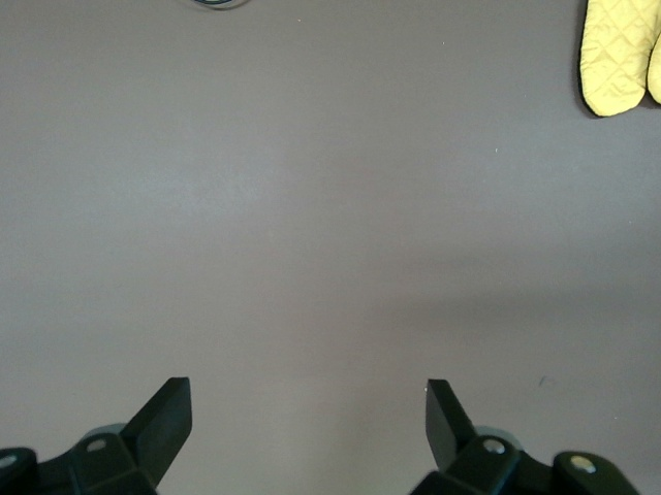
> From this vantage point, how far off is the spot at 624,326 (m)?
0.639 meters
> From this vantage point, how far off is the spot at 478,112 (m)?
0.609 meters
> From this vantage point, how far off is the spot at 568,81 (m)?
0.605 meters
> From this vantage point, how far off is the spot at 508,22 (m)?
0.597 meters
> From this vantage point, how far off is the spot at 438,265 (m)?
0.631 meters
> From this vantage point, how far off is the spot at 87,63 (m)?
0.604 meters
